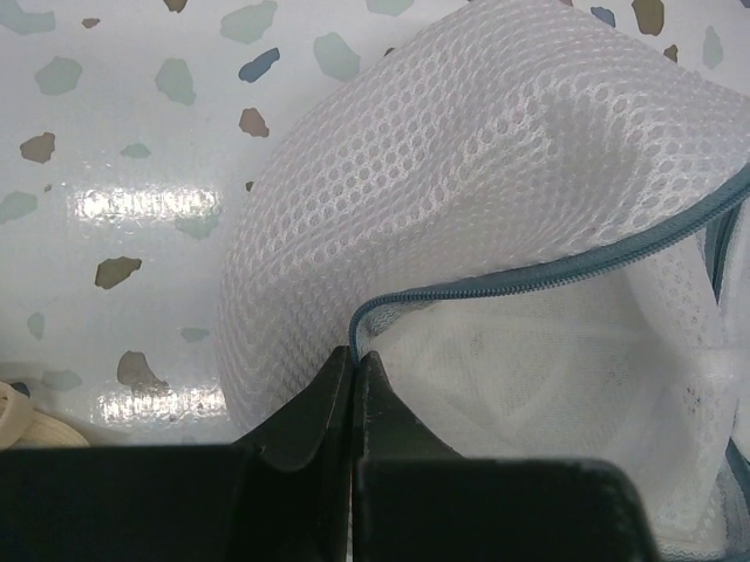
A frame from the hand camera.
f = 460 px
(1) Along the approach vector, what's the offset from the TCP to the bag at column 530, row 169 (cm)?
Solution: 2.6 cm
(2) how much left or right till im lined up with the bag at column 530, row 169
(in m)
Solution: Right: 0.049 m
